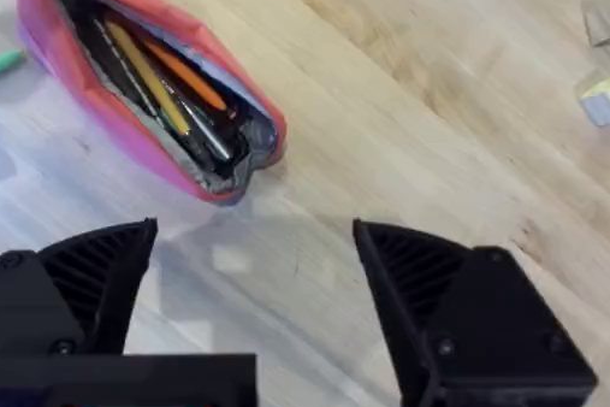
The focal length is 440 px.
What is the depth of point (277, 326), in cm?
37.4
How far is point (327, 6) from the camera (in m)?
0.380
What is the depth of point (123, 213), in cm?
36.6
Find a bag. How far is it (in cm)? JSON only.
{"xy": [190, 118], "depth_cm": 33.2}
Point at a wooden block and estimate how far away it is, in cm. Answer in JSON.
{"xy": [604, 100], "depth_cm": 37.1}
